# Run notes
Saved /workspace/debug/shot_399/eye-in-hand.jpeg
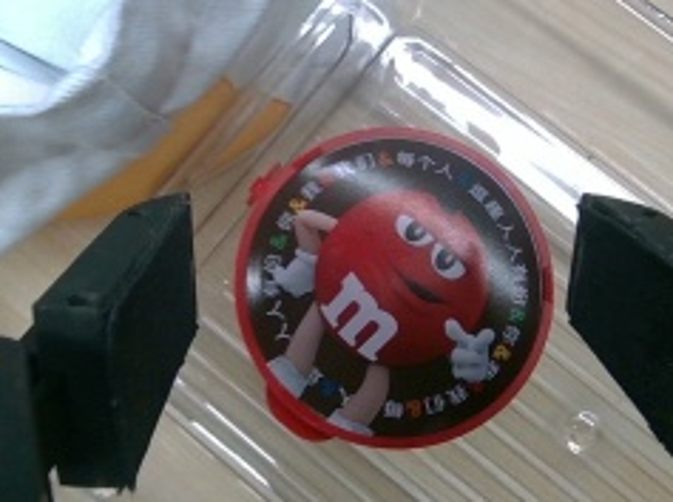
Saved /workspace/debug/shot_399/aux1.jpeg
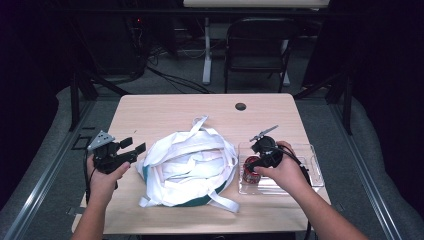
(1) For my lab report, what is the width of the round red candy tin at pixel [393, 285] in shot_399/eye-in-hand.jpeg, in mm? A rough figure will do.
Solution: I'd put it at 60 millimeters.
